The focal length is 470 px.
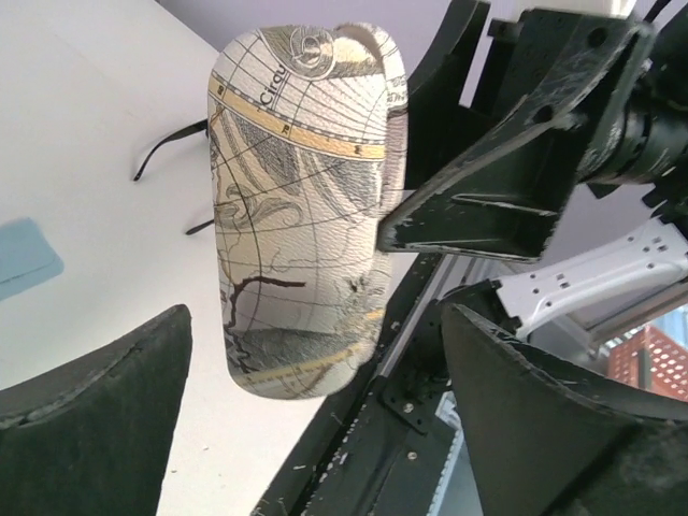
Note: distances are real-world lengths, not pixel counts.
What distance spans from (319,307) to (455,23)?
0.537 ft

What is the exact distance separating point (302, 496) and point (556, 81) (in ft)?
1.371

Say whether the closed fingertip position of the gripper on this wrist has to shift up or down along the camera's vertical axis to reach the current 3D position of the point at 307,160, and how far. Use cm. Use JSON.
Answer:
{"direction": "up", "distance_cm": 5.0}

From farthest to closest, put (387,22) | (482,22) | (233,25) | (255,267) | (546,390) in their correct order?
(233,25) → (387,22) → (482,22) → (255,267) → (546,390)

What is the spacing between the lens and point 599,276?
1.629ft

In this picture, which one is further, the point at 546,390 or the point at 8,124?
the point at 8,124

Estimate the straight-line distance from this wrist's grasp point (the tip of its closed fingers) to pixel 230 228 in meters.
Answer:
0.049

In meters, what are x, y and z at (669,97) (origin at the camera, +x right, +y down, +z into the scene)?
(0.167, -0.083, 0.244)

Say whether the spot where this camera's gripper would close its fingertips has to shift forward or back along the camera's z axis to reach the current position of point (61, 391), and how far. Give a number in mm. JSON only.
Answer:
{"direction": "back", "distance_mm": 71}

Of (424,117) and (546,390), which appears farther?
(424,117)

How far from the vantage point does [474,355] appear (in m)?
0.121

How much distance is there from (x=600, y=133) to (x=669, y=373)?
889 mm

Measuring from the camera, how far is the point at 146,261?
1.678ft

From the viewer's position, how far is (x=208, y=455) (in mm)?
426

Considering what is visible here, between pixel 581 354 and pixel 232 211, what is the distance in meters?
0.773

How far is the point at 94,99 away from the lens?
612 millimetres

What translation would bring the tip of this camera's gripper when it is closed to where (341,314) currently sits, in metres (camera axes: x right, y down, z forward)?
(0.007, 0.004, 0.035)

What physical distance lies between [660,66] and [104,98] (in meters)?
0.633

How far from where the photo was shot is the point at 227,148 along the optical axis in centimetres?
15.5

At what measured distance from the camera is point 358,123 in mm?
151

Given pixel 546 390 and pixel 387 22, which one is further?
pixel 387 22

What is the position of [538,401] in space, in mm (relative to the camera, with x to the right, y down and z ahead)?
(36, 26, 86)

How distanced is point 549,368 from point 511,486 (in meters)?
0.027

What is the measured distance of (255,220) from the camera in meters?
0.165

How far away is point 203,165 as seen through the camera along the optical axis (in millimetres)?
634

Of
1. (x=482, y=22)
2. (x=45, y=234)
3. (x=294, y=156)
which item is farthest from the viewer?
(x=45, y=234)

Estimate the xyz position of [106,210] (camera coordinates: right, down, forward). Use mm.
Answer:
(-276, -56, 525)
